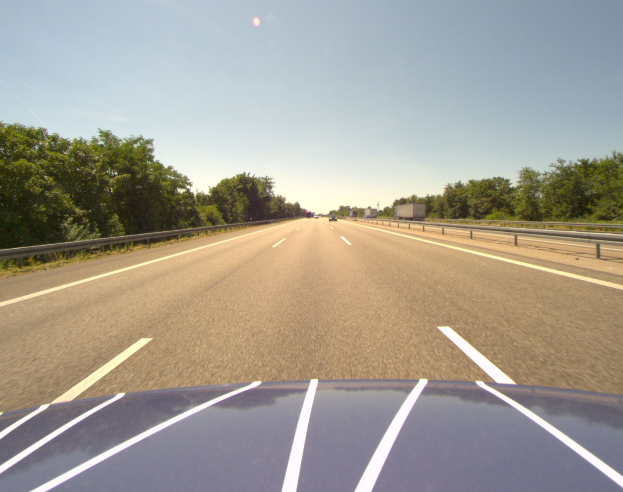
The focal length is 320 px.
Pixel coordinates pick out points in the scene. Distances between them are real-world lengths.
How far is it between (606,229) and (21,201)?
45.2 metres

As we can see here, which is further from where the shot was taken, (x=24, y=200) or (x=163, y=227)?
(x=163, y=227)

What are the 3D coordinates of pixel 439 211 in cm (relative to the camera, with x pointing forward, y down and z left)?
(7827, -860, -3123)

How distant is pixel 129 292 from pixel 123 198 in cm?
1959

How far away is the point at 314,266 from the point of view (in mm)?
10209

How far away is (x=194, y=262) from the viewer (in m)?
12.1

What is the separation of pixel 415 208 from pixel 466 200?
10.5 m

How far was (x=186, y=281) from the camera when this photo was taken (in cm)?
862

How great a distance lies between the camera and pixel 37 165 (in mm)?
15840

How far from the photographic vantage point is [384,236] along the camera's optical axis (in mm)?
22199

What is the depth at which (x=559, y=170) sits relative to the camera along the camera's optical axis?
134 feet

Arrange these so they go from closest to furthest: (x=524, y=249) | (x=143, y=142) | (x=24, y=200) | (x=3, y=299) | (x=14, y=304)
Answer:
(x=14, y=304) < (x=3, y=299) < (x=524, y=249) < (x=24, y=200) < (x=143, y=142)

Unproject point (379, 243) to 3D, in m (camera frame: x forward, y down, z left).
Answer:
(17.47, -0.20, -3.67)

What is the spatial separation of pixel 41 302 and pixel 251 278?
4.45 meters

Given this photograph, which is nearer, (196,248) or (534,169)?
(196,248)

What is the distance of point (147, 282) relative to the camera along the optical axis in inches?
342

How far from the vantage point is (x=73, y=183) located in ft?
68.0

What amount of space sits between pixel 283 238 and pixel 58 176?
13548mm

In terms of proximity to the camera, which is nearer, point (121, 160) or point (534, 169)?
point (121, 160)

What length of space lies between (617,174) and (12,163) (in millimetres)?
50096

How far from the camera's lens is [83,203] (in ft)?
69.5

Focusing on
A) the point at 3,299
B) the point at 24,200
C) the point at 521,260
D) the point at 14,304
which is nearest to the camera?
the point at 14,304

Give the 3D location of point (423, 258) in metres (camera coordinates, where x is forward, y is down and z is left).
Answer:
(11.40, 0.40, -3.91)
